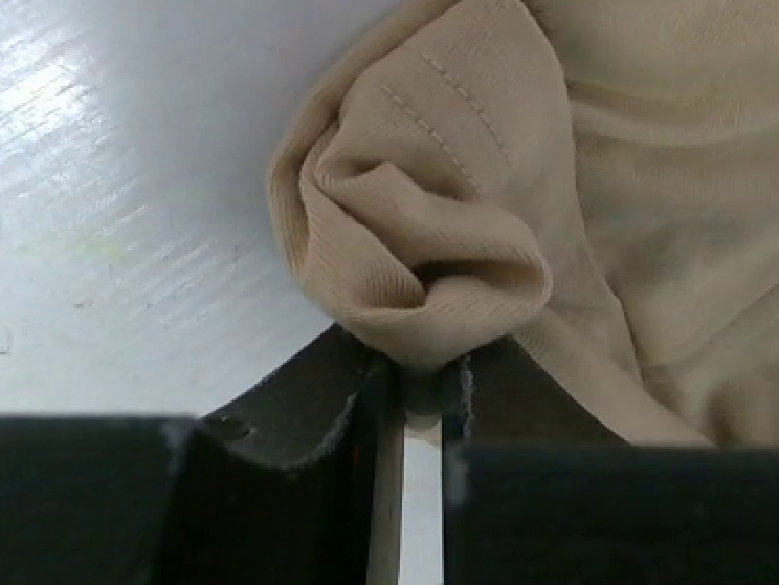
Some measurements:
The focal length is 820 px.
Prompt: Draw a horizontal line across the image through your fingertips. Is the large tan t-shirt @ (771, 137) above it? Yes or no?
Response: yes

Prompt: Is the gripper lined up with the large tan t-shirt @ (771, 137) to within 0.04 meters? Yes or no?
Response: no

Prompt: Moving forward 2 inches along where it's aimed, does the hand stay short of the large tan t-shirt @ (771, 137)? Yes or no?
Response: no

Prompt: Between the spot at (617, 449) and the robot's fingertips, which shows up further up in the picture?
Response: the robot's fingertips

